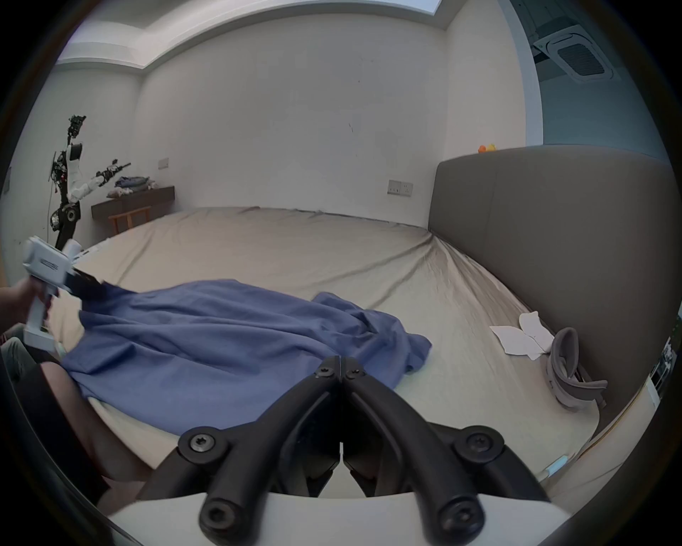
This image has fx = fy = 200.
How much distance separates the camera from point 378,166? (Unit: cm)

126.0

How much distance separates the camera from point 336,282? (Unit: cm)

48.3

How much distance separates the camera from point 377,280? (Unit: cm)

51.5

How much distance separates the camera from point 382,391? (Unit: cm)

7.2

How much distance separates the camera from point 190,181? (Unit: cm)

134.5

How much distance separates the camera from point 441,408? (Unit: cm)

19.9

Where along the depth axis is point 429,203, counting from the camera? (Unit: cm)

133.1

